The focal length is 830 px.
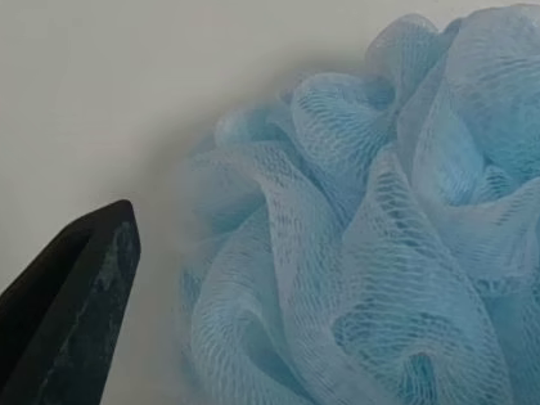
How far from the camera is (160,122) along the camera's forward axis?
9.81 inches

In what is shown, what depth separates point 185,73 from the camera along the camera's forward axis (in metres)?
0.249

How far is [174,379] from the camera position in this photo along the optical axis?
0.248m

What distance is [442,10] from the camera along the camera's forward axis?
24.5cm

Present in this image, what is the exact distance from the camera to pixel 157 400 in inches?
9.78

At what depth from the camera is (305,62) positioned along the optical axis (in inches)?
9.69

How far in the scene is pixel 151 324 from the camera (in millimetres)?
249

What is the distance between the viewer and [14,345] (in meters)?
0.095

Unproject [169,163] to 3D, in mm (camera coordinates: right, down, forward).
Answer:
(-28, -11, 249)

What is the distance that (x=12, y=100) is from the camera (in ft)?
0.826
